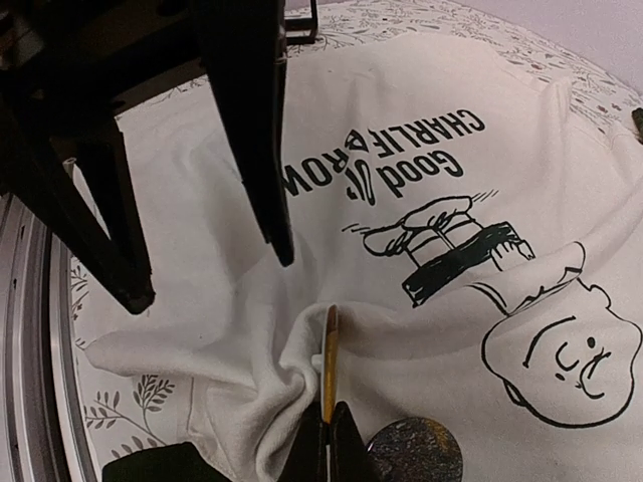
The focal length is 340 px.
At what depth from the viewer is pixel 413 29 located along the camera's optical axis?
0.421m

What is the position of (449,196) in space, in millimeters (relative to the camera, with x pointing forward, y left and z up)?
(198, -77, 26)

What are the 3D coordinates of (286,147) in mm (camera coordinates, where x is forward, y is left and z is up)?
(238, 26, 66)

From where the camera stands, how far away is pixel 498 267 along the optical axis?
16.4 centimetres

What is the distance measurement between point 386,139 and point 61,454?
0.289 m

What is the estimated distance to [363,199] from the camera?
20.0cm

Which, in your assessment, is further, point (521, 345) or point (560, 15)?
point (560, 15)

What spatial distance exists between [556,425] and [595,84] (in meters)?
0.446

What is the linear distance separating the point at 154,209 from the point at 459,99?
0.872ft

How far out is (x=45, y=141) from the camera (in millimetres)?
66

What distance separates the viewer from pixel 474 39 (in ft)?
1.302

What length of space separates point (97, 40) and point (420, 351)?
15.5cm

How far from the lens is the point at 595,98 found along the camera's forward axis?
297 mm

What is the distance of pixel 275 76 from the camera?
0.217 ft

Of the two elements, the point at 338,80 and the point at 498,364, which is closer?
the point at 498,364

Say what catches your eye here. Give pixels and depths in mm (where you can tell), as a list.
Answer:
- brooch (331, 363)
- dark glittery round disc (414, 455): 101 mm

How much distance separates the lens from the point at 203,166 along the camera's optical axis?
0.763 ft

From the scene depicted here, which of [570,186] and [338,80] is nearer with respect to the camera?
[570,186]
